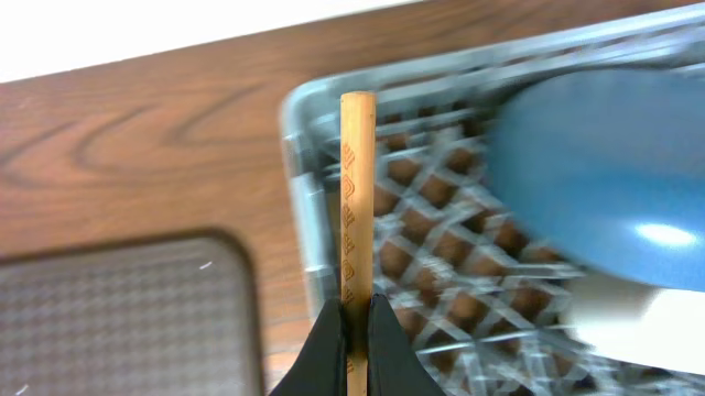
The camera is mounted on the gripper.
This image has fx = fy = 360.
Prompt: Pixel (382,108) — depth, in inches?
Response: 12.4 in

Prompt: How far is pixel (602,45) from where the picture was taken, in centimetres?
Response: 26.8 cm

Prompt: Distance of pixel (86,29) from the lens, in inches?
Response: 13.6 in

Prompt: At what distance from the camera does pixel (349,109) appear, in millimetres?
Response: 87 mm

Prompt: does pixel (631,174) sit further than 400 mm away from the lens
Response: no

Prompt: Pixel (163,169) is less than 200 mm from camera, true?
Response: no

